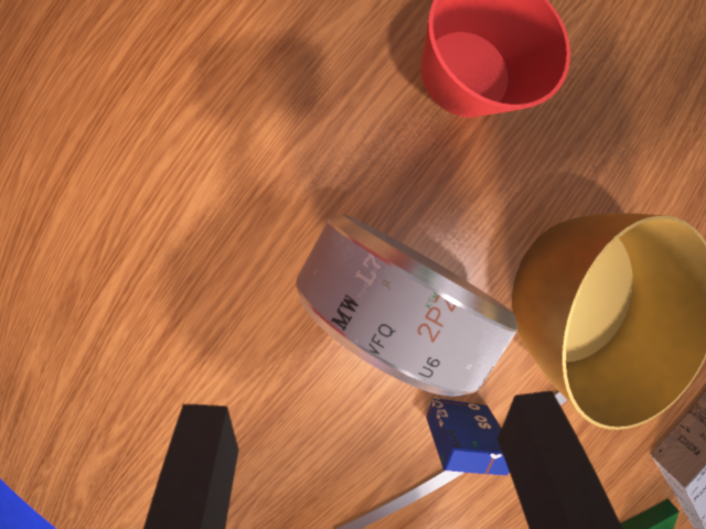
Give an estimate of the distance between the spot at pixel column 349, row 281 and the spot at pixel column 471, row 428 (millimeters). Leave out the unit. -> 113
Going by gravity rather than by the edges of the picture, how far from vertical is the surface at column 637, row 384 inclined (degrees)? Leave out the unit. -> 3
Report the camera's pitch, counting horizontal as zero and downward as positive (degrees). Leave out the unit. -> 80
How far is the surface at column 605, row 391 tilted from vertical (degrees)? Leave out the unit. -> 4
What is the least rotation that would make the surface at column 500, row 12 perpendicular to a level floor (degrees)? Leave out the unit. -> 7
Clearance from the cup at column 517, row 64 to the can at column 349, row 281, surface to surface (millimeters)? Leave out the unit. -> 62
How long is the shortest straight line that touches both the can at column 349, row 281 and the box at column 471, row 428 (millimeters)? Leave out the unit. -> 32
